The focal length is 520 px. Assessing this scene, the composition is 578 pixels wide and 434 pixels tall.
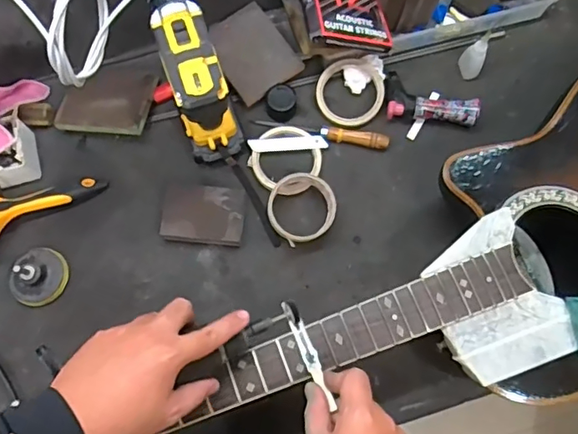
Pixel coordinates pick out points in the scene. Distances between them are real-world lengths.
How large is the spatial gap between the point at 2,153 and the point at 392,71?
532mm

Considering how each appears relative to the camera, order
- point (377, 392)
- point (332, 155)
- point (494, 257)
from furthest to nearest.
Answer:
point (332, 155), point (377, 392), point (494, 257)

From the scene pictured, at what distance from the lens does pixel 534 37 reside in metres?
0.760

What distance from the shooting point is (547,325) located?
0.546 m

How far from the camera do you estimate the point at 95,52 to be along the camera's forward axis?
515mm

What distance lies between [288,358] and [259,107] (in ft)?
1.176

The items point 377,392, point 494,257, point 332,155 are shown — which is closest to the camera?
point 494,257

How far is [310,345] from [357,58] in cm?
40.5

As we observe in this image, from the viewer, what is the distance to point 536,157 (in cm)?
59.7

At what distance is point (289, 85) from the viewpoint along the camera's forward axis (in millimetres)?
712

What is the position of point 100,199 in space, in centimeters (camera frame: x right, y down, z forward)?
(-24.6, -2.2, 68.1)

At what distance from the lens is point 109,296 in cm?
65.8

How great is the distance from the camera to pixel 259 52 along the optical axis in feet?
2.359

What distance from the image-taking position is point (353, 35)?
66.3cm

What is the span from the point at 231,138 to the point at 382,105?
0.211 m

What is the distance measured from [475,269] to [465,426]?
36.88 inches

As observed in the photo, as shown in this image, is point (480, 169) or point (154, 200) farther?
point (154, 200)

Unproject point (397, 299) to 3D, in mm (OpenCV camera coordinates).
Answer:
(114, 87, 550)

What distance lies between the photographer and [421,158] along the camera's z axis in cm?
70.9

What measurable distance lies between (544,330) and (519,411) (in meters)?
0.933

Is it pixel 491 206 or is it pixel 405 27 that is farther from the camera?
pixel 405 27

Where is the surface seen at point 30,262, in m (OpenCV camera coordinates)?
(-0.321, 0.056, 0.645)

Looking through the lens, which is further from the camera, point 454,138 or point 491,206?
point 454,138
